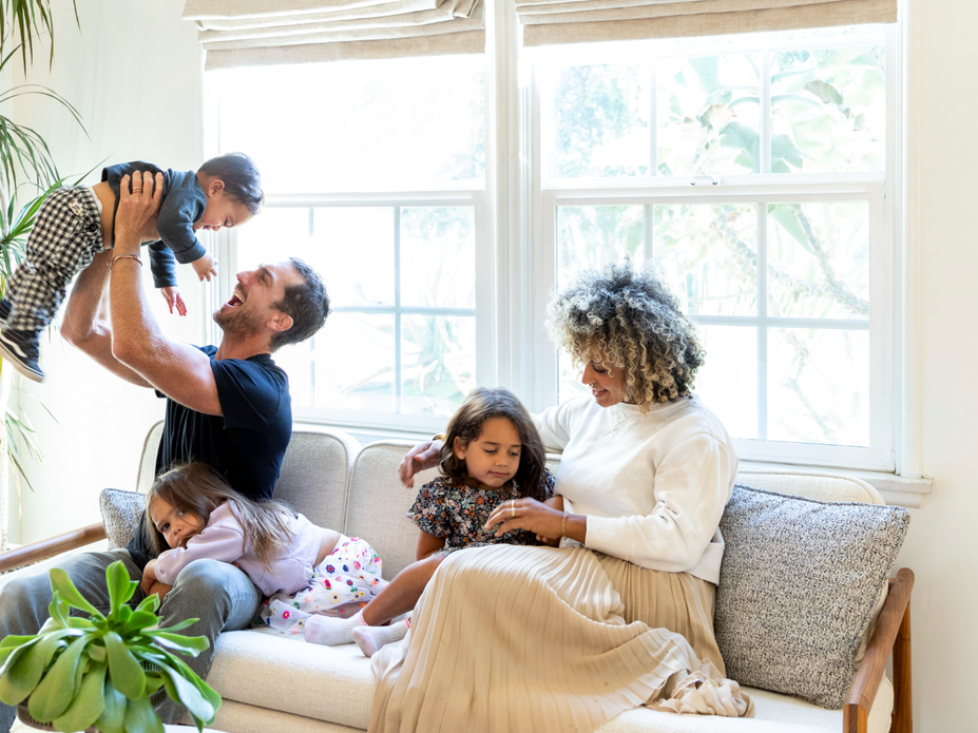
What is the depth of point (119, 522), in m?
2.859
